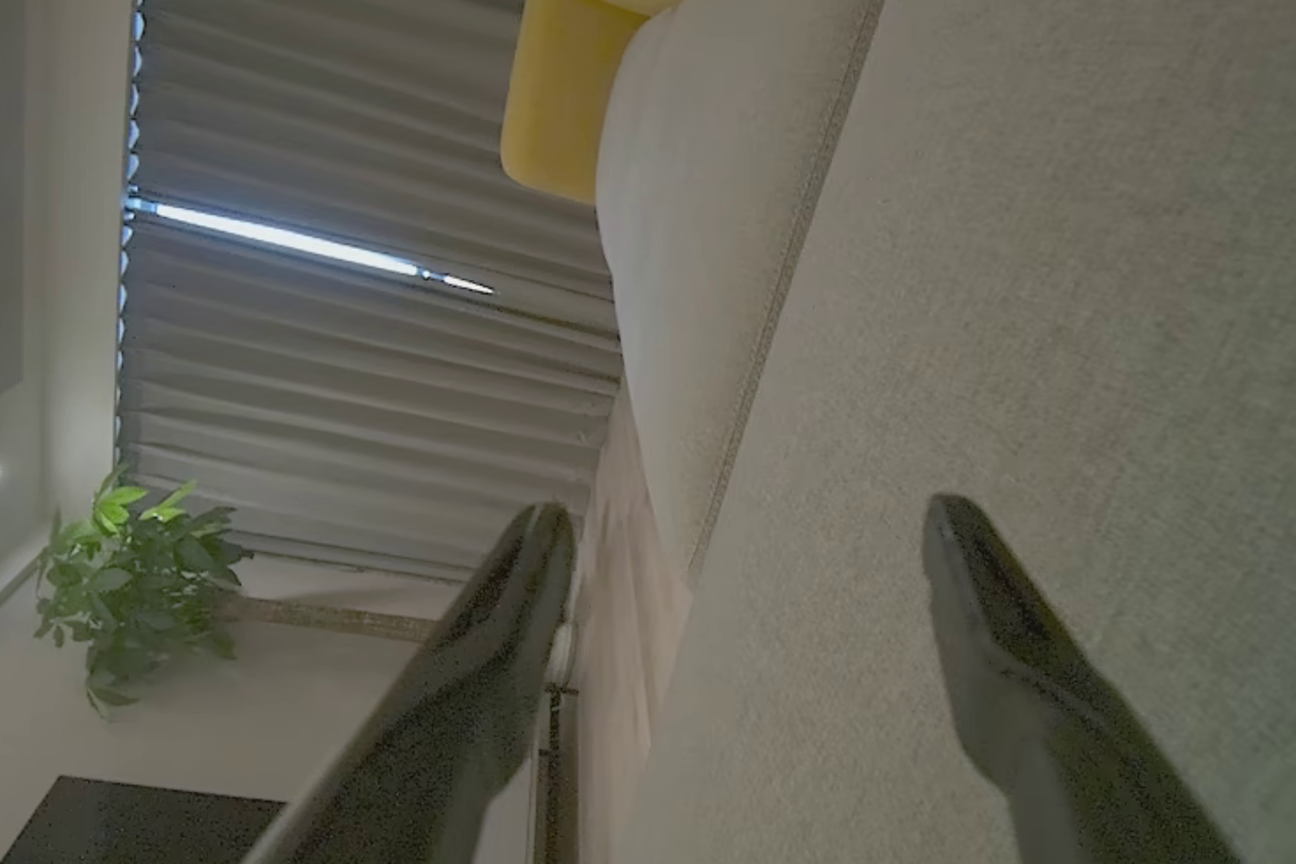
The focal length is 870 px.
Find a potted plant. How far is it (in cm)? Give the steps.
Position in the image: (136, 566)
Opposite edges: (97, 495), (171, 657)
Apparent span = sqrt((171 - 97)^2 + (657 - 495)^2) = 178 px
Actual span: about 66.5 cm
Distance = focal length * actual span / apparent span = 870 * 66.5 / 178 = 325.0 cm
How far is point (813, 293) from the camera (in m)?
0.366
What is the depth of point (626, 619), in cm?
266.1
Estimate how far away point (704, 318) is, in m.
0.679
